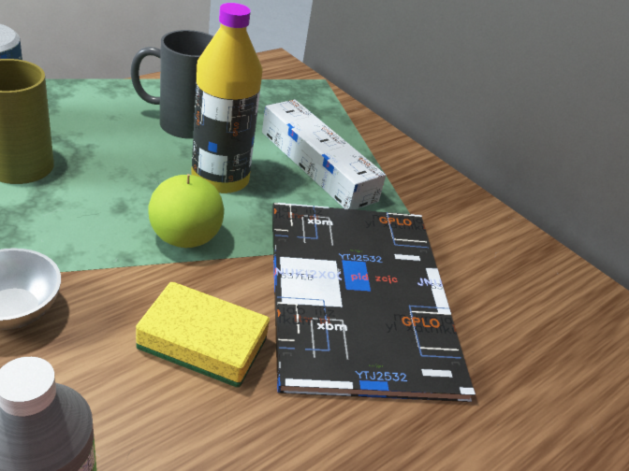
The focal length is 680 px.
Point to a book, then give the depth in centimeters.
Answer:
(361, 307), 64.4 centimeters

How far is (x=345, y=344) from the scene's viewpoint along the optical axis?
60.5 centimetres

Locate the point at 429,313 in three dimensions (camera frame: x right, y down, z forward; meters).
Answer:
(0.110, 0.075, 0.653)

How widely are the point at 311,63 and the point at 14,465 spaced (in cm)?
88.7

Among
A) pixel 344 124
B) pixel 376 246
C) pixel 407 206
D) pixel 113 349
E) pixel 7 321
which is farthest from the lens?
pixel 344 124

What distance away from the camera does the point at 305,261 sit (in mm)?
682

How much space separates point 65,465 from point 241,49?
435mm

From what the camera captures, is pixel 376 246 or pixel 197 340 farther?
pixel 376 246

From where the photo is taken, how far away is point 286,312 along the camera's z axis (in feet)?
2.046

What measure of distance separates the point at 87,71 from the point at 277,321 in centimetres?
72.6

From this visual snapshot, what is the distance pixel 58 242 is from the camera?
26.03 inches

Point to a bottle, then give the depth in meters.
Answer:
(34, 423), 0.366 meters

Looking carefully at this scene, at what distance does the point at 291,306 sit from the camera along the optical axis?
631 mm

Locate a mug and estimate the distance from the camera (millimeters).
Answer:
(174, 78), 789 millimeters

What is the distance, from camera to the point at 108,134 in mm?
818

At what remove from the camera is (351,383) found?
57.2 centimetres

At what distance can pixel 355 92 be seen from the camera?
3.524ft

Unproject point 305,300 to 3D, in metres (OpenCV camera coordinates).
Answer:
(-0.008, 0.061, 0.640)

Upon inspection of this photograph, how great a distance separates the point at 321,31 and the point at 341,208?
0.446 meters

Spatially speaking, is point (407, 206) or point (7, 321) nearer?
point (7, 321)
